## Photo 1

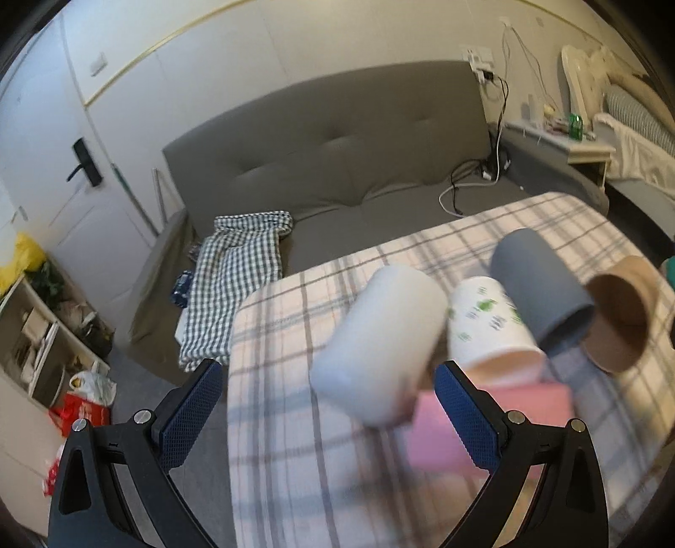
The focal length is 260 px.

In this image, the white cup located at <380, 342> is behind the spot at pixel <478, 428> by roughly 8.3 centimetres.
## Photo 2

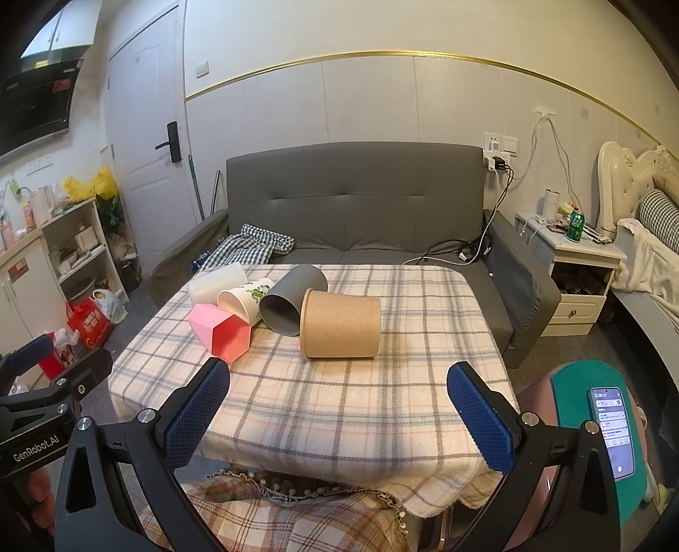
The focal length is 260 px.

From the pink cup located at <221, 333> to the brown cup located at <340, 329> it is 15.1 centimetres.
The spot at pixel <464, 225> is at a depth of 95.2 centimetres.
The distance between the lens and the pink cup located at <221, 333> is 30.0 centimetres.
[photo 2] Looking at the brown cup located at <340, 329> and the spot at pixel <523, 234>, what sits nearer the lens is the brown cup located at <340, 329>.
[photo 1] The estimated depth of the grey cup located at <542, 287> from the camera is 14.0 centimetres.
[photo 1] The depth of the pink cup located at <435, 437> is 11.4 centimetres.
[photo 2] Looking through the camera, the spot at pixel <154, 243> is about 154.9 centimetres away.
